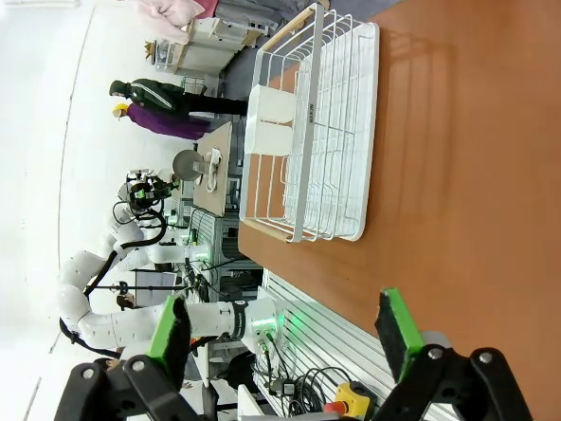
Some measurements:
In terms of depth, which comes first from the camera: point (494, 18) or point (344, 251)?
Point (494, 18) and point (344, 251) differ in depth, and the closer of them is point (494, 18).

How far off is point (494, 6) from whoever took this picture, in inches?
The photo places point (494, 6) at a depth of 13.7 inches.

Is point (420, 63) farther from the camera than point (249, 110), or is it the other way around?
Seen from the camera, of point (420, 63) and point (249, 110) the further one is point (249, 110).

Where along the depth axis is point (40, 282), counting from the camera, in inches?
The distance from the camera to point (40, 282) is 174.9 inches.

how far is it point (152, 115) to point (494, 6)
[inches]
The distance of point (152, 115) from point (494, 6) is about 182.2 inches.

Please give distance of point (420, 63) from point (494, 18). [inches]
distance from point (420, 63) to point (494, 18) is roughly 6.1 inches

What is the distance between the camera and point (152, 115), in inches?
Point (152, 115) appears at a camera distance of 172.2 inches.

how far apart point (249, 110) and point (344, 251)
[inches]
The vector from point (249, 110) to point (344, 251) has a length of 15.5 inches.

